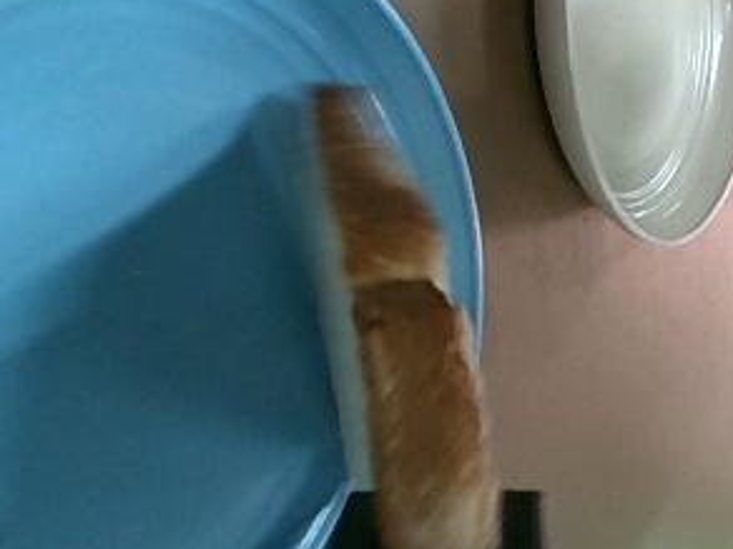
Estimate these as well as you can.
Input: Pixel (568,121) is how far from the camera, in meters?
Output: Roughly 0.349 m.
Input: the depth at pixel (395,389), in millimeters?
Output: Roughly 151 mm.
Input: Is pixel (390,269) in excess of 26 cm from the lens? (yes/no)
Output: No.
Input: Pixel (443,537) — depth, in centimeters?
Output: Roughly 14.0 cm.
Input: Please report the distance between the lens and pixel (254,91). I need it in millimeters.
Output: Roughly 245 mm.
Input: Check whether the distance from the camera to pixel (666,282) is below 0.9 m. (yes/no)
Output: Yes.
